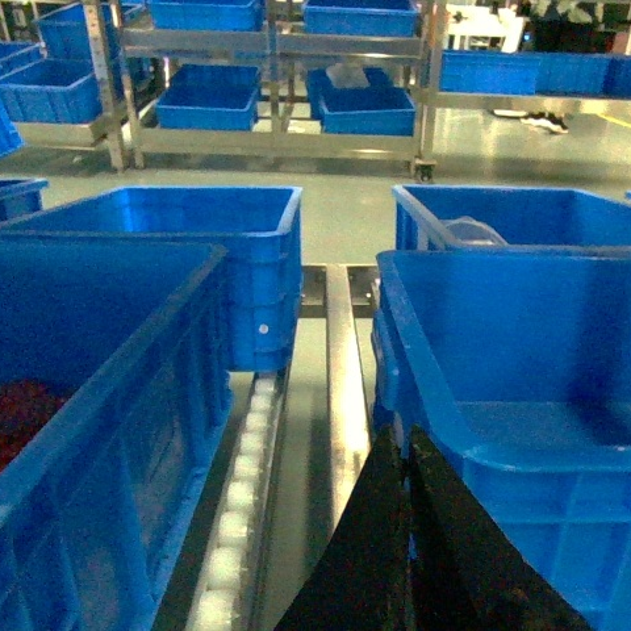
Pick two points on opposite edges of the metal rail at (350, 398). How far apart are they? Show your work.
Physical size ~ 3.7 cm
Edges: (329, 398), (363, 398)
Size in pixels = 363 - 329 = 34 px
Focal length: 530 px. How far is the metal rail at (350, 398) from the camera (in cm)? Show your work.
Depth = focal length * physical size / size in pixels = 530 * 3.7 / 34 = 57.7 cm
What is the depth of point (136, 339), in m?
0.291
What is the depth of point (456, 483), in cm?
8.3
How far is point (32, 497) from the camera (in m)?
0.179
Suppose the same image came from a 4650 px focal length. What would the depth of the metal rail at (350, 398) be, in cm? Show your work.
Depth = focal length * physical size / size in pixels = 4650 * 3.7 / 34 = 506.0 cm
